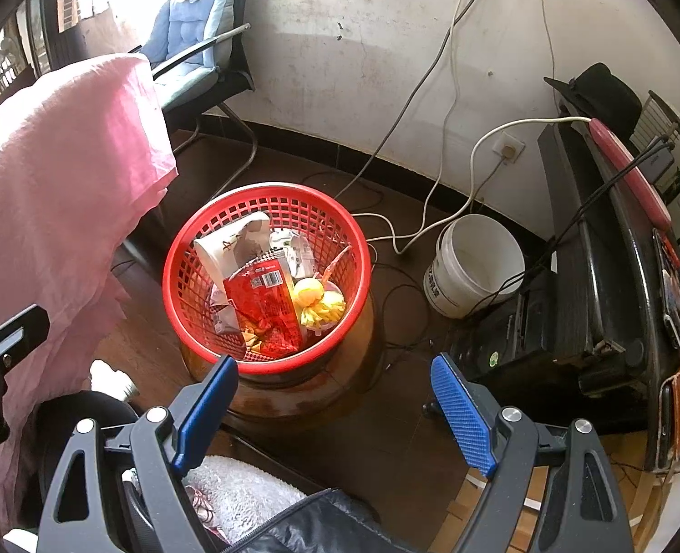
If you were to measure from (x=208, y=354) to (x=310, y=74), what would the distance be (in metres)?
0.93

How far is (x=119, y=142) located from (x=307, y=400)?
41.8 centimetres

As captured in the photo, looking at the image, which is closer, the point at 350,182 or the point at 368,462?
the point at 368,462

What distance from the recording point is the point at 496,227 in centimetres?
74.1

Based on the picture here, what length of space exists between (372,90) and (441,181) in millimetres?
414

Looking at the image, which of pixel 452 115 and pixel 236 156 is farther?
pixel 236 156

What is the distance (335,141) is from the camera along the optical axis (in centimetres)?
99.5

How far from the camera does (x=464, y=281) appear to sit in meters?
0.66

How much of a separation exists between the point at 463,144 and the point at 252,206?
0.78 meters

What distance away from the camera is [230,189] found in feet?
3.33

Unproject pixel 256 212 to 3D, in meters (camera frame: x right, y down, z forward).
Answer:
(-0.094, -0.072, 0.300)

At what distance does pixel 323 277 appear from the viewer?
301 mm

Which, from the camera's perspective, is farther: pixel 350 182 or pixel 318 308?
pixel 350 182

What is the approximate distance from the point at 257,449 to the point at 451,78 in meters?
1.18

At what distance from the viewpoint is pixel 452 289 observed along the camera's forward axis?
71.9 centimetres

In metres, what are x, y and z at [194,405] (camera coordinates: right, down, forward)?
(-0.046, 0.040, 0.073)

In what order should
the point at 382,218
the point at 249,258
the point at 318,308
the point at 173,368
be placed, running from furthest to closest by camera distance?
the point at 382,218, the point at 173,368, the point at 249,258, the point at 318,308

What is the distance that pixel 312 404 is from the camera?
0.38 m

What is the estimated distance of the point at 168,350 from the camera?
0.73 m

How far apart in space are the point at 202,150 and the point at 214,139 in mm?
96

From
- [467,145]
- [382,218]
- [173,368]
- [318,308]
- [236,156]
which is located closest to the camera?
[318,308]

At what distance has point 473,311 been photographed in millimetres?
789

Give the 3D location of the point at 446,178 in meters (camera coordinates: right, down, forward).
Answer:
(0.391, -0.360, 0.936)
